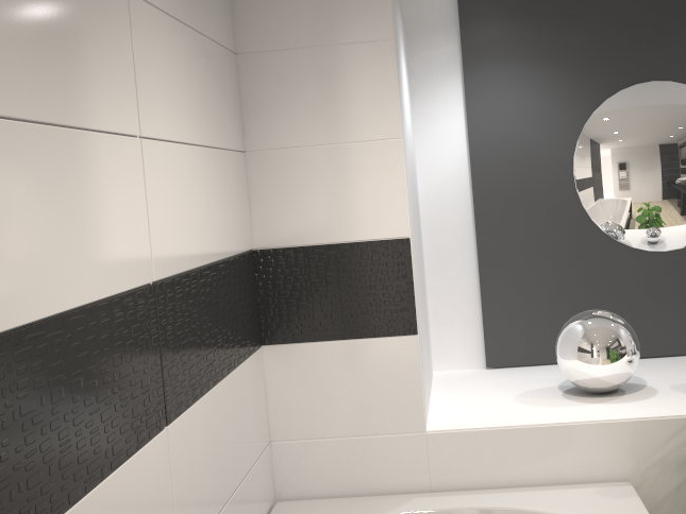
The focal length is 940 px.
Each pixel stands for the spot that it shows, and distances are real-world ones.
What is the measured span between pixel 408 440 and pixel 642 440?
658 millimetres

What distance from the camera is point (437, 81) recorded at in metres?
3.45

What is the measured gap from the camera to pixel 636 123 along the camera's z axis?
3315mm

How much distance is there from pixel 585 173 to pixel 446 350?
0.83 metres

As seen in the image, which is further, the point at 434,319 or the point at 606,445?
the point at 434,319

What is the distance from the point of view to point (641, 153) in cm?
331

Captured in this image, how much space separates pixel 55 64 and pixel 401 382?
1534mm

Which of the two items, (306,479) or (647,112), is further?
(647,112)

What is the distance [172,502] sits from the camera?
6.09 ft

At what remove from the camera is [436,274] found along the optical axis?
351 centimetres

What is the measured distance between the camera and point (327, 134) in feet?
8.75

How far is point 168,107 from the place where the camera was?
2003 mm

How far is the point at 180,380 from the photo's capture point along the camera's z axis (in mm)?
1954

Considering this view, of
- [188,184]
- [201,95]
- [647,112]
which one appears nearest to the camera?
[188,184]

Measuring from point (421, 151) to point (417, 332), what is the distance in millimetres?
1006

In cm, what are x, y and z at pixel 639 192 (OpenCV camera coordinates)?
(106, -23, 332)

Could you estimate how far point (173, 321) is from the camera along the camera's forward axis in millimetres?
1939

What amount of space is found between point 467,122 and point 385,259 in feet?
3.15

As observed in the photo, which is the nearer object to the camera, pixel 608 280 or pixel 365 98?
pixel 365 98

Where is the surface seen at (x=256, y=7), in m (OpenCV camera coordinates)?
(-0.24, -0.71, 2.66)

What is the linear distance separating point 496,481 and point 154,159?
4.63 ft

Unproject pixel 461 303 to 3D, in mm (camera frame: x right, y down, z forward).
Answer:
(441, 172, 3505)

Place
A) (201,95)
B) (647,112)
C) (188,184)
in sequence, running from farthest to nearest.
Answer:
(647,112), (201,95), (188,184)
